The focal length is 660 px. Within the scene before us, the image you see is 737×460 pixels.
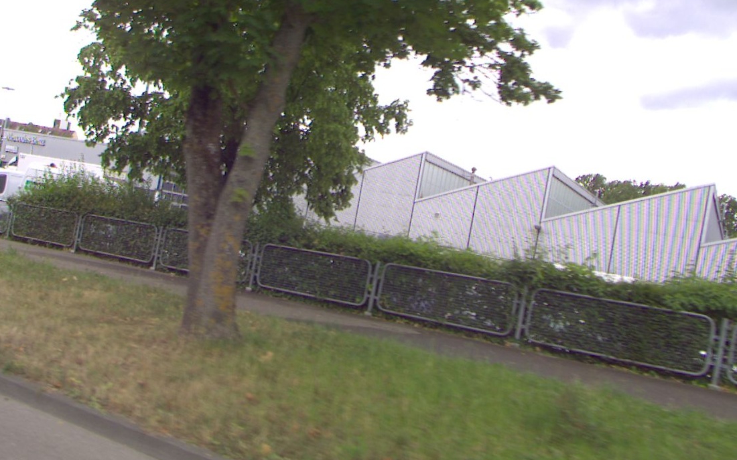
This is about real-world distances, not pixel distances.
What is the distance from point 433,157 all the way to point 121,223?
37051 millimetres

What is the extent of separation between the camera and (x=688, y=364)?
30.7ft

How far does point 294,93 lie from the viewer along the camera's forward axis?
520 inches

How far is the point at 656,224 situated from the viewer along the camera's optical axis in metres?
41.0

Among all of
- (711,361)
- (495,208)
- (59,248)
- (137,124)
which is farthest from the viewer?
(495,208)

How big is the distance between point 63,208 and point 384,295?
8.24 meters

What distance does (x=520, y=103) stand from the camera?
9.00m

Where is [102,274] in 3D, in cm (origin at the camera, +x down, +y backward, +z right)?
(68, -1004, -418)

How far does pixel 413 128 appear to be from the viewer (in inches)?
531

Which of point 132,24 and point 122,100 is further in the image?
point 122,100

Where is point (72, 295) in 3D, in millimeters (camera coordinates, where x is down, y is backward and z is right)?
(758, -7656, -3553)

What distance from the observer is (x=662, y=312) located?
952 cm

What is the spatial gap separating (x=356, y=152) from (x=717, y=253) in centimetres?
3225

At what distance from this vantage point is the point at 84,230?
14608mm

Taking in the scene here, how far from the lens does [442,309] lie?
1087 cm

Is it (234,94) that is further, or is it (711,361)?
(711,361)

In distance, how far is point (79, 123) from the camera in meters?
14.4

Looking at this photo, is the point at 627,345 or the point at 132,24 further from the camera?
the point at 627,345

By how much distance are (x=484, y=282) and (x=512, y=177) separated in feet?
117

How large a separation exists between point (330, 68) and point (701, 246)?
36405 mm

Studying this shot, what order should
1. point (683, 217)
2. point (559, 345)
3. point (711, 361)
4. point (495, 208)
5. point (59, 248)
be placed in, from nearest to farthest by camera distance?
point (711, 361) < point (559, 345) < point (59, 248) < point (683, 217) < point (495, 208)

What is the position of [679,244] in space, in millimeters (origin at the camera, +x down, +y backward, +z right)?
(754, -40330, 17961)

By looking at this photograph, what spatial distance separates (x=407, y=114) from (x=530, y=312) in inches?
196
